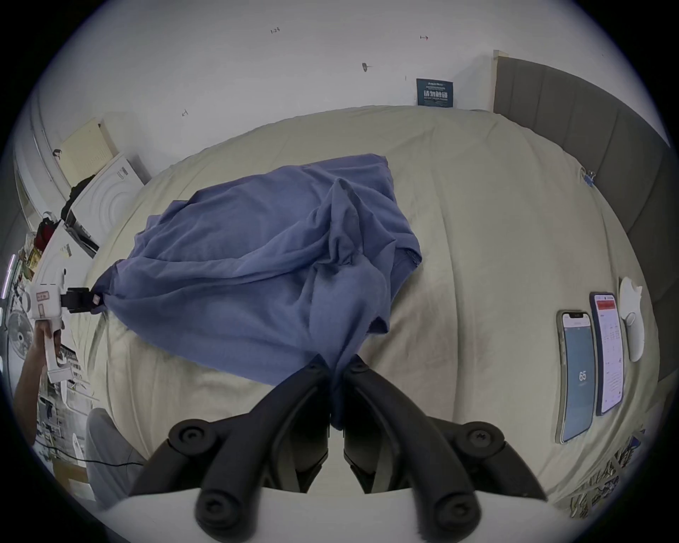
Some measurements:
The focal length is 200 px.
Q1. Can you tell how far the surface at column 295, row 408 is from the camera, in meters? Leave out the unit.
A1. 0.061

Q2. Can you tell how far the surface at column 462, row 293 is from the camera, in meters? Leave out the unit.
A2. 0.165

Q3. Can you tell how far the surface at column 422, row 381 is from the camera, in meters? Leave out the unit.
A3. 0.134

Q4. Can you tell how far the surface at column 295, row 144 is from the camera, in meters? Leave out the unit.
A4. 0.430

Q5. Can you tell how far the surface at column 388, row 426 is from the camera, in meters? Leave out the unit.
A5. 0.052

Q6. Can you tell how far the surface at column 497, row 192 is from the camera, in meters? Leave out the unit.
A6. 0.225

